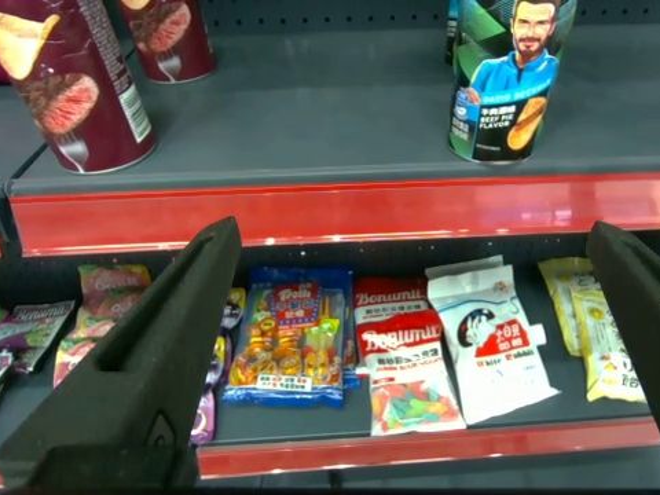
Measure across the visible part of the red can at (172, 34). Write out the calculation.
Actual span ≈ 6.0 cm
Edges: (136, 45), (204, 26)
Span in the image = √((204 − 136)² + (45 − 26)²) = 71 px
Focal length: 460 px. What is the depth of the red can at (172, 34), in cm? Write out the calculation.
Depth = focal length × actual span ÷ span in the image = 460 × 6.0 ÷ 71 = 38.9 cm
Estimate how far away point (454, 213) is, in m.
0.30
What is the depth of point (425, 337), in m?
0.64
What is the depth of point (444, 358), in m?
0.65
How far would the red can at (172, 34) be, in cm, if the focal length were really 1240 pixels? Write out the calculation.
Depth = focal length × actual span ÷ span in the image = 1240 × 6.0 ÷ 71 = 104.8 cm
